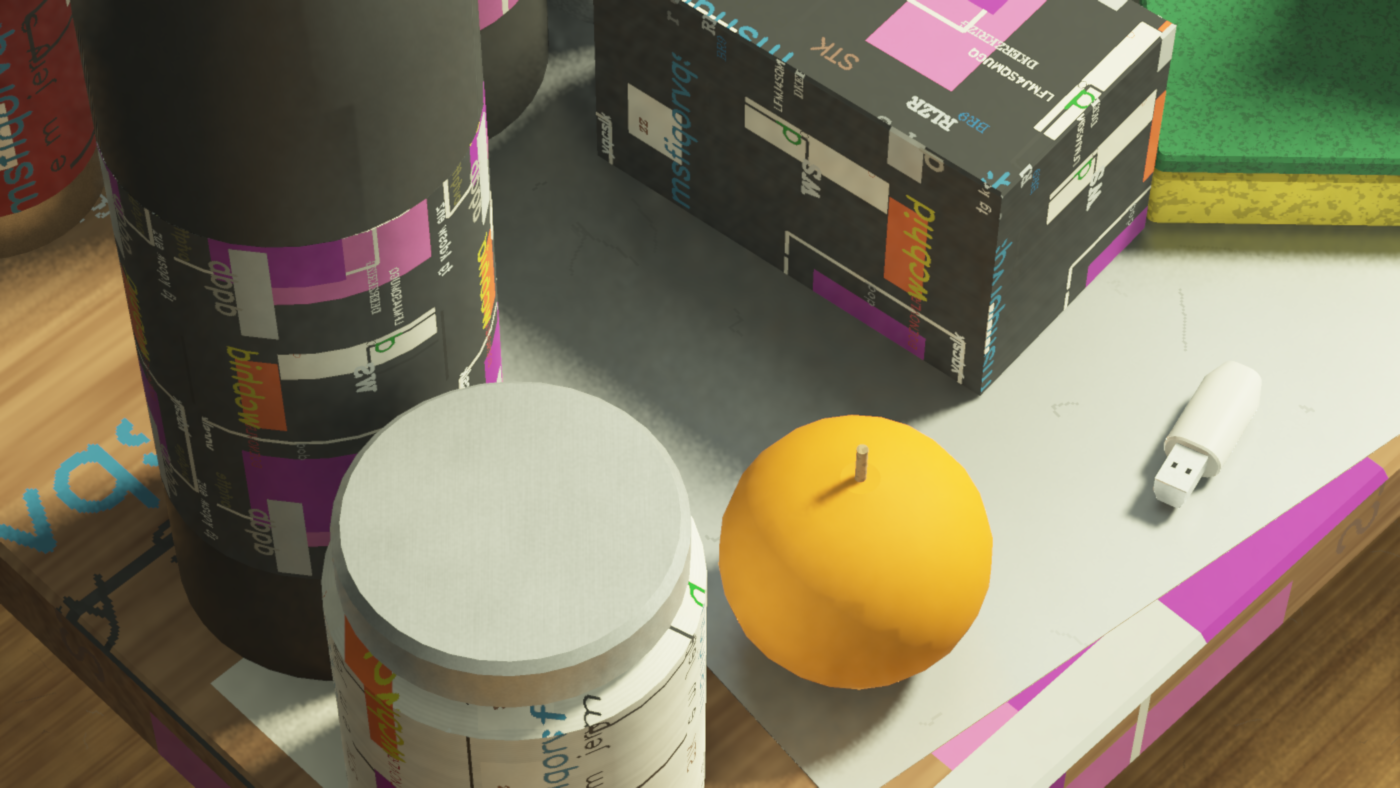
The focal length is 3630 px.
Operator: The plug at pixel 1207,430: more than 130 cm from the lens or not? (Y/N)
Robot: N
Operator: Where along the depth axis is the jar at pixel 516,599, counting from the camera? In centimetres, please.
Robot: 69 cm
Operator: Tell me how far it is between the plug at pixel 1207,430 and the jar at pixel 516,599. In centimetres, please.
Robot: 21 cm
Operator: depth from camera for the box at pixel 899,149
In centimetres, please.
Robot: 81 cm
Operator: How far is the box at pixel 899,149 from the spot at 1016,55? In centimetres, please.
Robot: 4 cm
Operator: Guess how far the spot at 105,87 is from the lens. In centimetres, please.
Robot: 67 cm
